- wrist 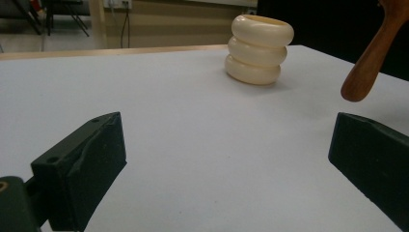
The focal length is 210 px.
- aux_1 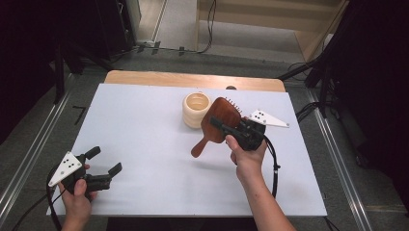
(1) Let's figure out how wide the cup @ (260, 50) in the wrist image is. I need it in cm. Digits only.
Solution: 10.0
